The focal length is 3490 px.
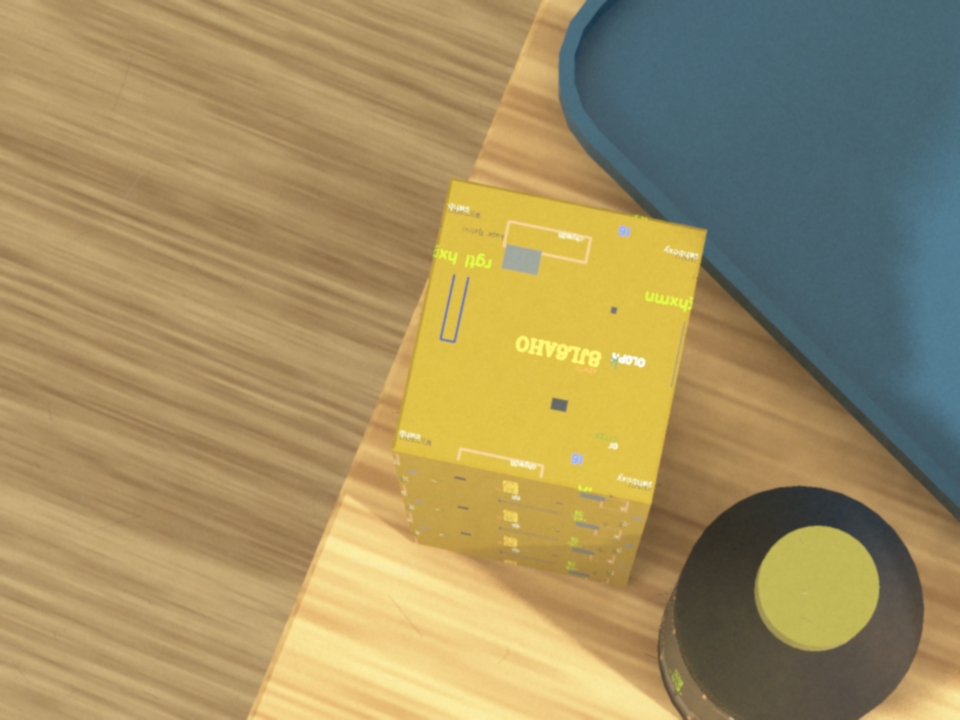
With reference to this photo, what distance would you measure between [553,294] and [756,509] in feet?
0.307

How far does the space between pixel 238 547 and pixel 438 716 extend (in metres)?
0.750

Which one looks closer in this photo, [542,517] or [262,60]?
[542,517]

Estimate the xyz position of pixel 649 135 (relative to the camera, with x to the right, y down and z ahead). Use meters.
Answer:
(0.052, -0.069, 1.067)

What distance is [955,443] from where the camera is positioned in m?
1.050

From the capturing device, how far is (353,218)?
71.29 inches

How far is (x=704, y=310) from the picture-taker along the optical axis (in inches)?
41.76

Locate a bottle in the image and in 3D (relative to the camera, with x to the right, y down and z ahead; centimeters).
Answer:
(791, 612), at (7.7, 6.2, 86.4)

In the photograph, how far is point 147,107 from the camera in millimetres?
1822

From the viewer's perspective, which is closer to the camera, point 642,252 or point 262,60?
point 642,252

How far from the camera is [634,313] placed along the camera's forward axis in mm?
862

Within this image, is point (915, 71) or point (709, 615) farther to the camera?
point (915, 71)

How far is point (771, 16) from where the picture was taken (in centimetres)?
107.3

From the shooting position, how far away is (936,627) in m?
1.044

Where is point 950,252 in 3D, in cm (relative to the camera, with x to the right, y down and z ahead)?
(14.3, -3.3, 106.0)

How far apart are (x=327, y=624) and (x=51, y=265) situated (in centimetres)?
79.3

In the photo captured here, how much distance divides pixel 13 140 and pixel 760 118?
822 millimetres

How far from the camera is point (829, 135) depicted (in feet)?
3.499
